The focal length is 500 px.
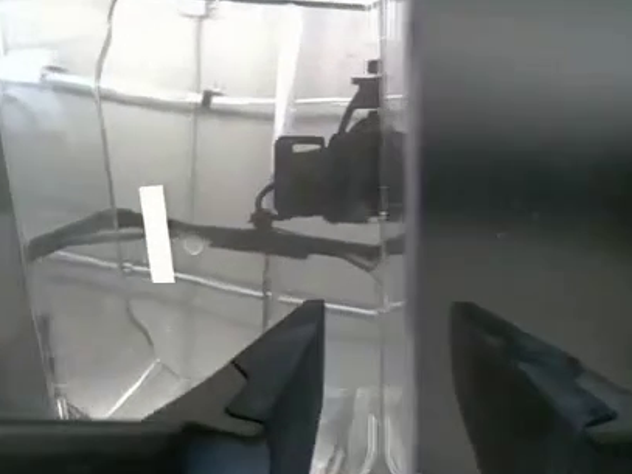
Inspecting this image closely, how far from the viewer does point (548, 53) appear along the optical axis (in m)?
0.184

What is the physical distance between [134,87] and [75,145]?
3.5 centimetres

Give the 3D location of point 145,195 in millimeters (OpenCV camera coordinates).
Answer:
(-68, -17, 205)

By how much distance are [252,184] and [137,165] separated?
0.154ft

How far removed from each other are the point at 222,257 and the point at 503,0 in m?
0.146

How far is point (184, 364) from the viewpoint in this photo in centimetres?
22.6

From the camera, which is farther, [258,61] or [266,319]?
[266,319]

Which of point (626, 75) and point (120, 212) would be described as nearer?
point (626, 75)

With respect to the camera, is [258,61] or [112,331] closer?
[258,61]

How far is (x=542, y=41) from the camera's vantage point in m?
0.183

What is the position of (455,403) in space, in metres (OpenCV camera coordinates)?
(0.067, 0.079, 0.237)

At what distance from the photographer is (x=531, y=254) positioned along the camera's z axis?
210 mm

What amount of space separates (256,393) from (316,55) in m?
0.142

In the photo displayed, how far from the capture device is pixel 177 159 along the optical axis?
198mm

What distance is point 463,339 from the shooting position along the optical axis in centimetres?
9.6

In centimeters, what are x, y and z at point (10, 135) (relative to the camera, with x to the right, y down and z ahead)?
(-12.3, -4.1, 20.9)

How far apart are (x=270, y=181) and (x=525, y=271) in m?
0.115

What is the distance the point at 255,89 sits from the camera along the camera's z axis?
0.609 ft

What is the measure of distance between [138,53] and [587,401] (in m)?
0.185

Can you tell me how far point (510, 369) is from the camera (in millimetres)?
76

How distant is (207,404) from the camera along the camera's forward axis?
6.3cm
